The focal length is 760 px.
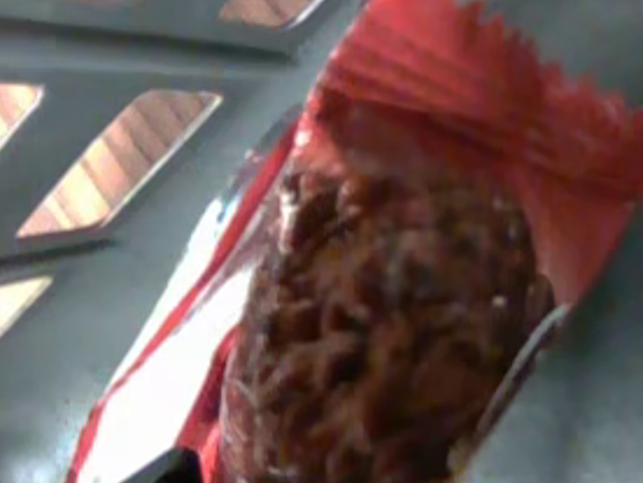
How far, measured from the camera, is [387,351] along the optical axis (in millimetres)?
72

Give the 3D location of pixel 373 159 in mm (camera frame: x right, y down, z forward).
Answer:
(5, -8, 72)

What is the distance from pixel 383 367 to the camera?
0.072 metres

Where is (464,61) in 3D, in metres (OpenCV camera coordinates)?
(0.014, -0.017, 0.071)

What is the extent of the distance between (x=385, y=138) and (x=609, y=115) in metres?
0.023

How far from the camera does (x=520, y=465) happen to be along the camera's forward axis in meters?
0.098

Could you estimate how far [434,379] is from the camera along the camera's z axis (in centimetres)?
7.1

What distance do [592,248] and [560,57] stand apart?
0.077 ft

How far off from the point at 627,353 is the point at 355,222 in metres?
0.040

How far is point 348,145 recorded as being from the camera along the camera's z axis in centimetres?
7.2

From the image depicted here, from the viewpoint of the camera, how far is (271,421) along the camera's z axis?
7.4cm

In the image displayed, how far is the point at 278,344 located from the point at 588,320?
4.0 cm

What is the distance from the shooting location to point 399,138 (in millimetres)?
72

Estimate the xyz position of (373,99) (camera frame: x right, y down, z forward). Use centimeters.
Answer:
(0.5, -1.4, 7.2)

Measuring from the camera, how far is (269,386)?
0.074 metres

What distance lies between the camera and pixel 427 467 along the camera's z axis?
0.072 metres

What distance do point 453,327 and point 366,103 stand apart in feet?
0.075

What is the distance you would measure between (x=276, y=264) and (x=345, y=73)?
19mm
